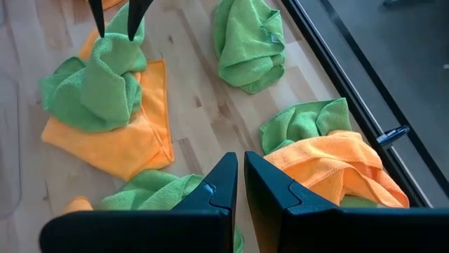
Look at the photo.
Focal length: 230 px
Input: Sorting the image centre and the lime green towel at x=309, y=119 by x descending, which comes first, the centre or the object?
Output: The object
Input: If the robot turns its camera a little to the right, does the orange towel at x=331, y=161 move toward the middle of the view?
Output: Yes
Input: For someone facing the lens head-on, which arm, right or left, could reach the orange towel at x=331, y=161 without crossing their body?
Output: Left
